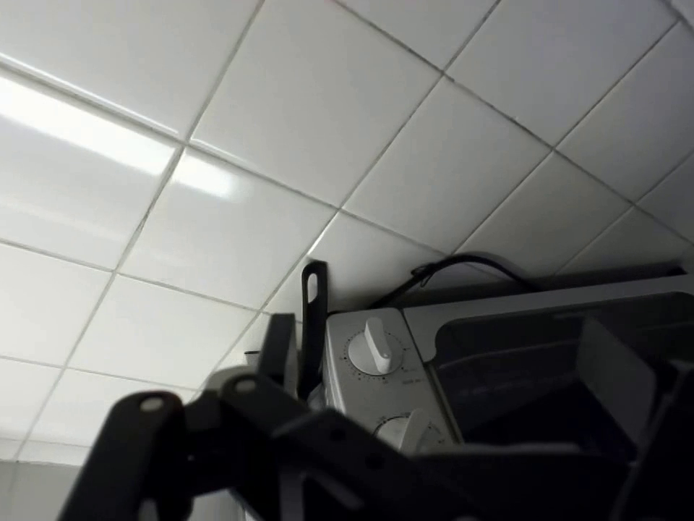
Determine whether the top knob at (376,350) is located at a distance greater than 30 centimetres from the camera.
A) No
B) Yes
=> B
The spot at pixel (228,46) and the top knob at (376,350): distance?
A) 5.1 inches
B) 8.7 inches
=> B
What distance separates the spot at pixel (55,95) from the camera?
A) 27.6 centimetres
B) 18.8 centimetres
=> A
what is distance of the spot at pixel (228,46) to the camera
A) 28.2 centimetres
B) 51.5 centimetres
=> A
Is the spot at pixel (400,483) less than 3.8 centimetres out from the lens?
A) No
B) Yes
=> A
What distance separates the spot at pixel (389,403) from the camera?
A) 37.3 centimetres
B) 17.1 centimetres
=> A
